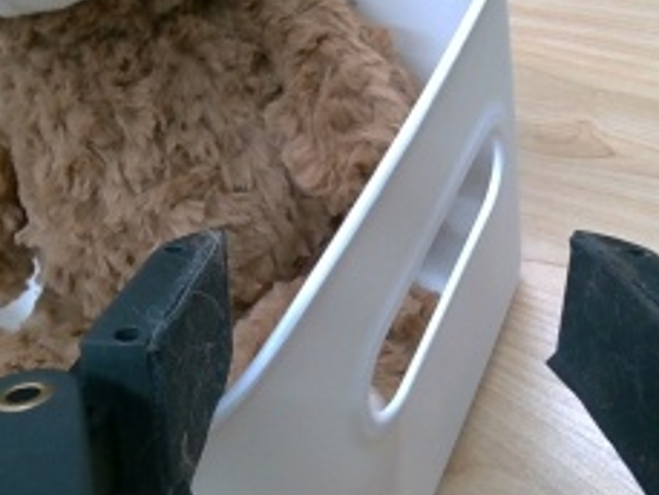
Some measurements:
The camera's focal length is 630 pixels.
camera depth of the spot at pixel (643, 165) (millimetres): 280
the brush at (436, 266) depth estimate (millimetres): not in the image
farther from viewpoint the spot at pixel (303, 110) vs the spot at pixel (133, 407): spot at pixel (303, 110)
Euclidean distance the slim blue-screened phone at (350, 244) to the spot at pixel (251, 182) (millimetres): no slim blue-screened phone visible
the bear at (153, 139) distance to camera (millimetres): 195
